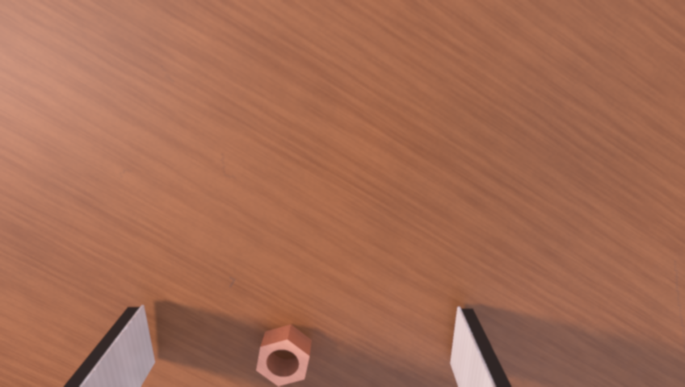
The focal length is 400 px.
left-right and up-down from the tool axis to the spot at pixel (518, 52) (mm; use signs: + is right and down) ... (49, -71)
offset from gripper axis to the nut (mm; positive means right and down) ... (-5, 10)
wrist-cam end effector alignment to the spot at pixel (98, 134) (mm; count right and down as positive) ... (-47, -53)
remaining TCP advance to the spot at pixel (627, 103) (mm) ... 5
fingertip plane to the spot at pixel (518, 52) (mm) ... 6
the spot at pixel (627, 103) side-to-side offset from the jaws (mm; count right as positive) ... 75
